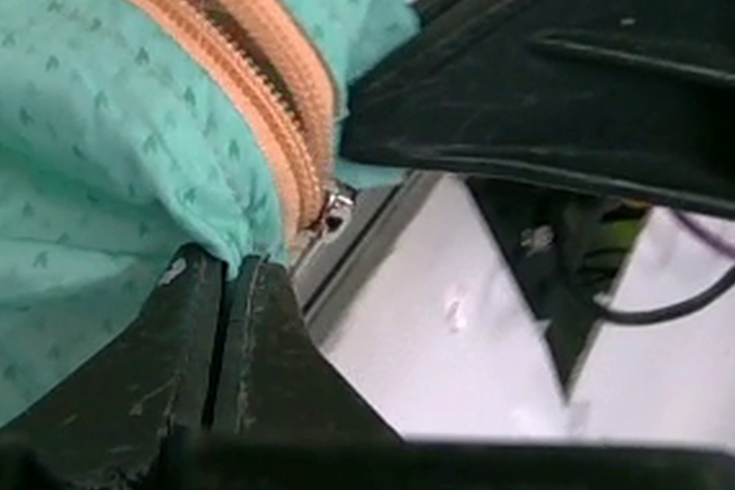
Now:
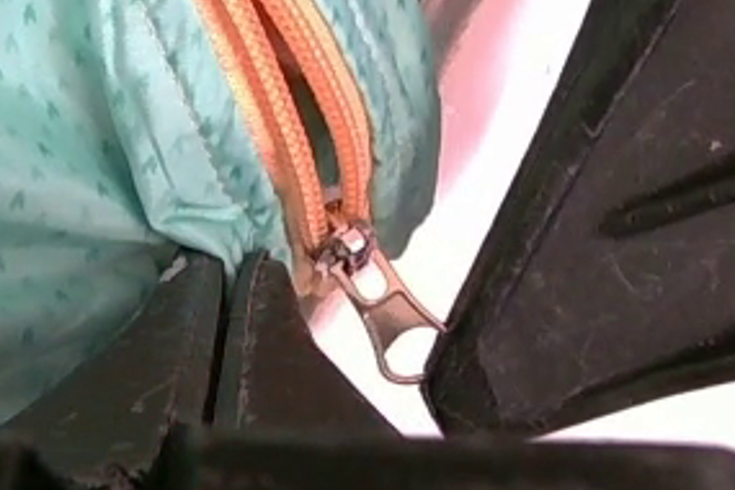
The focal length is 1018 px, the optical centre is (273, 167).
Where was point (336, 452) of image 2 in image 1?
on the gripper
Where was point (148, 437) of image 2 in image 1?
on the gripper
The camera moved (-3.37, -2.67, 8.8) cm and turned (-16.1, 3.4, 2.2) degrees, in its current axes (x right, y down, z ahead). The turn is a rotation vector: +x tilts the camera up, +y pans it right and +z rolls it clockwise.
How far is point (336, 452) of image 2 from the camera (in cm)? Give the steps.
In image 1: it moves with the camera, so can't triangulate
Depth ≈ 3.4 cm
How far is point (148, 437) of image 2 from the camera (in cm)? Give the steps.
In image 1: it moves with the camera, so can't triangulate
Depth ≈ 8.1 cm
